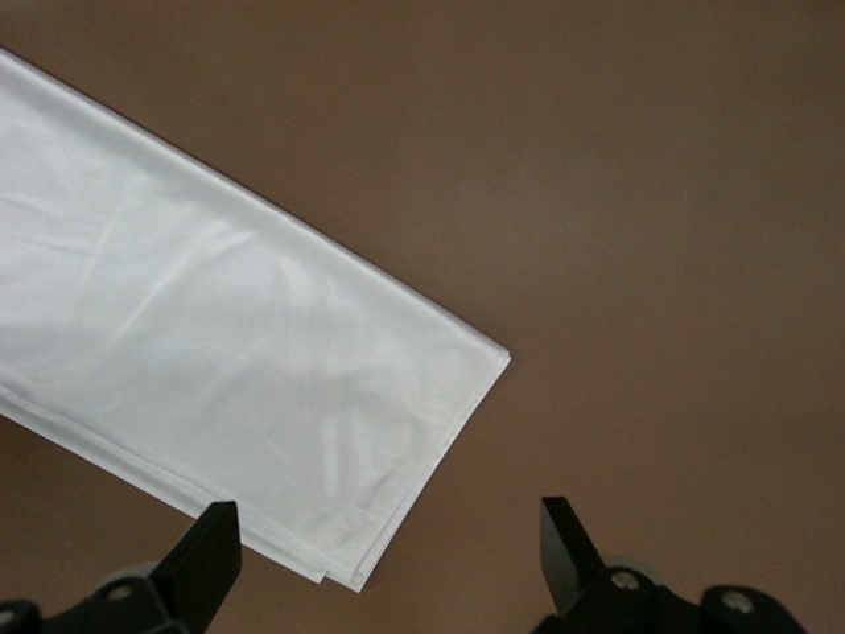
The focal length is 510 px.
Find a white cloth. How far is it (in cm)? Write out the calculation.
Location: (194, 342)
Edges: (104, 467), (259, 198)
Span in the image = sqrt((259 - 104)^2 + (467 - 198)^2) = 310 px
Real span ≈ 36.1 cm
Depth = focal length * real span / span in the image = 510 * 36.1 / 310 = 59.4 cm
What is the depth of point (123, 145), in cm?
55.2
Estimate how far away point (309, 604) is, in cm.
61.6
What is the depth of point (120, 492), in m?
0.59
